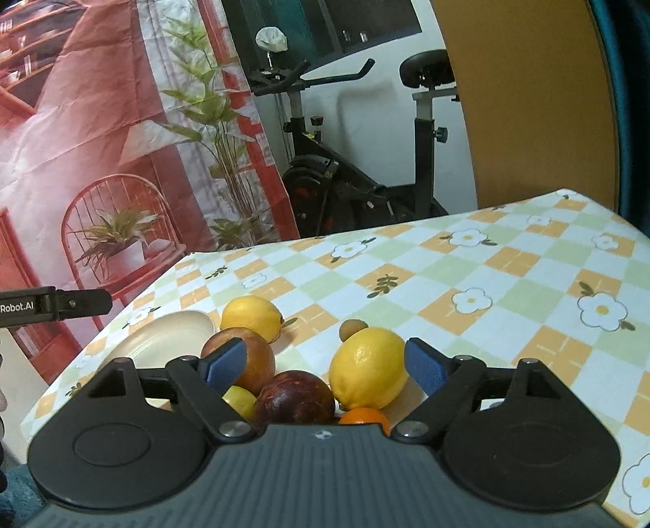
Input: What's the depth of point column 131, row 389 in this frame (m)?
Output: 0.066 m
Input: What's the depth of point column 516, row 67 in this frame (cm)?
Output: 35.9 cm
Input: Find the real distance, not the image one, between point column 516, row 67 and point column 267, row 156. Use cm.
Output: 100.4 cm
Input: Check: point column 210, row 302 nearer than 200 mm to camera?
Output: no
